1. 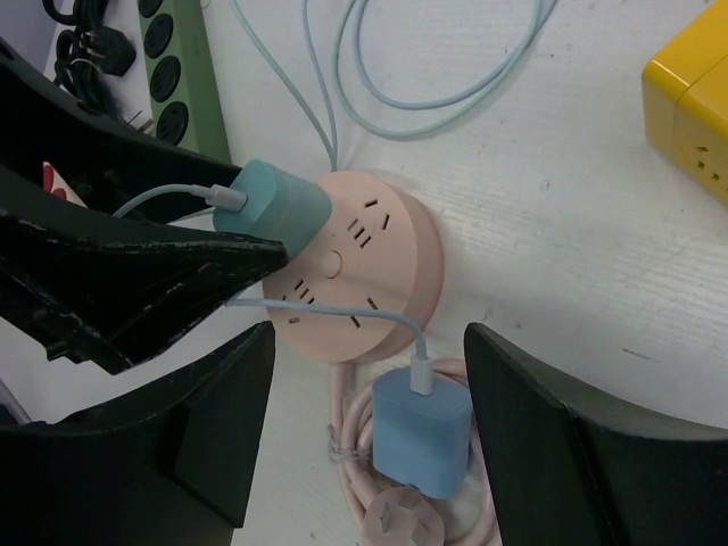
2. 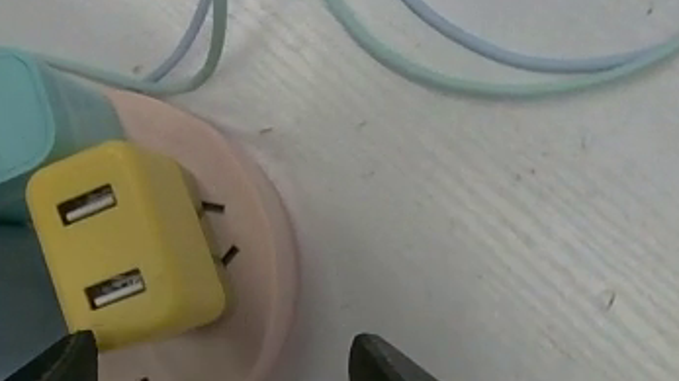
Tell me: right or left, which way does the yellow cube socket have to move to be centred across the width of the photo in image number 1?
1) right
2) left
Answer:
2
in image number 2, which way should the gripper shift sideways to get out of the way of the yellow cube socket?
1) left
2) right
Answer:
2
